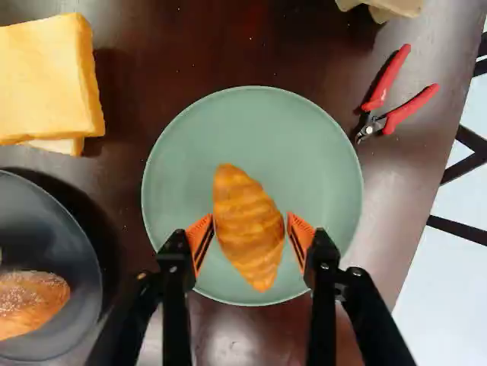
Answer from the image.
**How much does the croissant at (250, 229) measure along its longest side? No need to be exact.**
~0.11m

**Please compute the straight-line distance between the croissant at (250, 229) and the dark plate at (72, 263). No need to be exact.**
~0.24m

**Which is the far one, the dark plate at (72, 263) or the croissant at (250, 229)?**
the dark plate

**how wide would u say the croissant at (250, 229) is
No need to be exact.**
~0.06m

